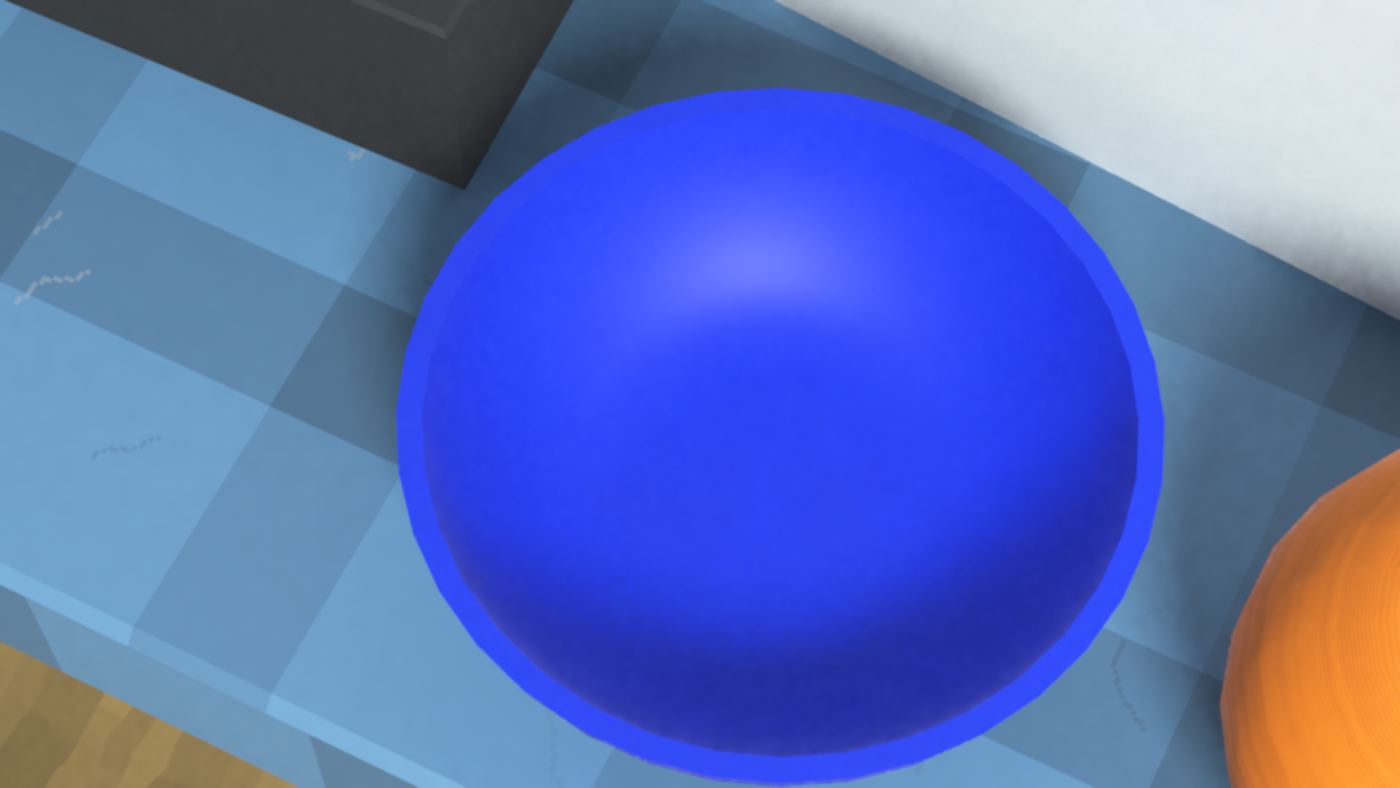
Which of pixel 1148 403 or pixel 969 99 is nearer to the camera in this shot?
pixel 1148 403

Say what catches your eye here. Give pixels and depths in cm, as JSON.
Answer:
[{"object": "bowl", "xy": [780, 436], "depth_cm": 38.2}]

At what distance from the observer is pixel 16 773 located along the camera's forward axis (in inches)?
45.37

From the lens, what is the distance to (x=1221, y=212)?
0.397m

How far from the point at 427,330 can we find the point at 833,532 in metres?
0.056

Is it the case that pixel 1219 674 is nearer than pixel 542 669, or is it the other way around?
pixel 542 669

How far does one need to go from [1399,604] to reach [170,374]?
0.159 m

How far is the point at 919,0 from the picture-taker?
396 millimetres

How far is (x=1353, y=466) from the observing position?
1.265 ft

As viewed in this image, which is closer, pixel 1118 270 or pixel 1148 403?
pixel 1148 403

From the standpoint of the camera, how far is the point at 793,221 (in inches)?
15.21

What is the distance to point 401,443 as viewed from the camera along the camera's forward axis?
356 mm

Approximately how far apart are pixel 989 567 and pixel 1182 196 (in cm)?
6.1

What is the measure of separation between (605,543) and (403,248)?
0.168ft

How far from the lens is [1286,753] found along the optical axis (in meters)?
0.324

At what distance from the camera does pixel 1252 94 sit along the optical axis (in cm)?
37.2

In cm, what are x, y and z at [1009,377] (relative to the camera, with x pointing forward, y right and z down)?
(38.0, 3.8, -0.2)

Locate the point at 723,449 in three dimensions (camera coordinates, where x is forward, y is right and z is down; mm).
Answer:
(382, 3, 7)
